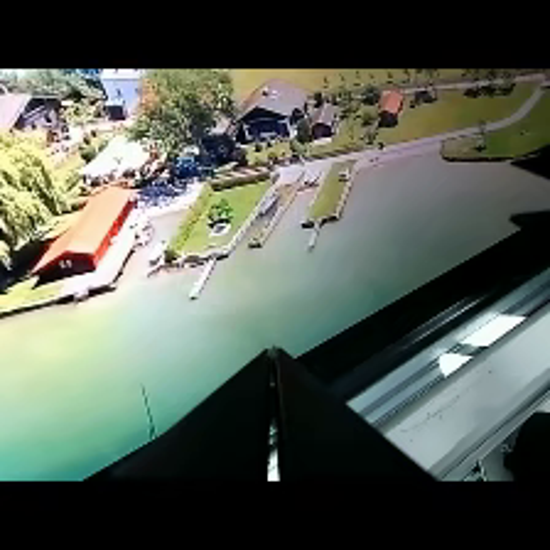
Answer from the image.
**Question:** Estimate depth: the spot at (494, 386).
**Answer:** 64.5 cm

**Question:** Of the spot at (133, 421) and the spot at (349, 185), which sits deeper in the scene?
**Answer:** The spot at (349, 185)

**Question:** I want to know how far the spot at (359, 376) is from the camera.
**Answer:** 54.8 cm

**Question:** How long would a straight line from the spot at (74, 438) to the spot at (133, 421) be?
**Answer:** 4.1 cm

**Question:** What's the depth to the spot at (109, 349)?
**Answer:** 40.8 cm

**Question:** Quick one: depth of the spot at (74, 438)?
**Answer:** 39.1 cm

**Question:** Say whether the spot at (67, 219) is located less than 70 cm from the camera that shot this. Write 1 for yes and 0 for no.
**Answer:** 1

